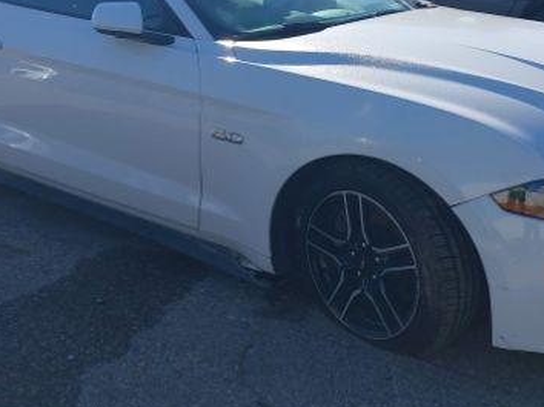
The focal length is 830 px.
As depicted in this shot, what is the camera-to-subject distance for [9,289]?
365cm

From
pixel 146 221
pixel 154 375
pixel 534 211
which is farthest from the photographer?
pixel 146 221

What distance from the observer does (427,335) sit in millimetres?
2897

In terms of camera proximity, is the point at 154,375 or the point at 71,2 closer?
the point at 154,375

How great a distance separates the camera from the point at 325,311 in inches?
129

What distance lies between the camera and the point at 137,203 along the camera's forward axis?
3.64 metres

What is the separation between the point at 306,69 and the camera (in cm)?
307

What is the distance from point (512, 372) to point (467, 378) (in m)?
0.17

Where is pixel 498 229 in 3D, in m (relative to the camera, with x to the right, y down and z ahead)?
(0.72, 0.08, 2.60)

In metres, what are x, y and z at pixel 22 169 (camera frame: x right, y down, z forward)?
(-1.20, -0.17, 4.12)

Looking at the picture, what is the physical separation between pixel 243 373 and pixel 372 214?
2.39ft

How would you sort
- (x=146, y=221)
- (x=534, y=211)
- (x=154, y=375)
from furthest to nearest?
(x=146, y=221) > (x=154, y=375) > (x=534, y=211)

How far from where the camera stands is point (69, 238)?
13.6ft

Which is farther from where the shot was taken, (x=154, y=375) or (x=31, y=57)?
(x=31, y=57)

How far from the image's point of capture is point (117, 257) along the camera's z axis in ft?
12.9

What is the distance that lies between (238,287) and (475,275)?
1.21 m

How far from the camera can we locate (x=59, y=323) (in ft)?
11.0

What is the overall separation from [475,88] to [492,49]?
522 millimetres

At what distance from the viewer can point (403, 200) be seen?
110 inches

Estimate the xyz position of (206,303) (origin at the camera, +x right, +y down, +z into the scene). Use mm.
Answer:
(-268, 412, 3517)

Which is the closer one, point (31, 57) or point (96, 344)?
point (96, 344)

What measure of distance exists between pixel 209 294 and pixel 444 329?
114cm

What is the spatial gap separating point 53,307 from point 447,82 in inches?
71.9
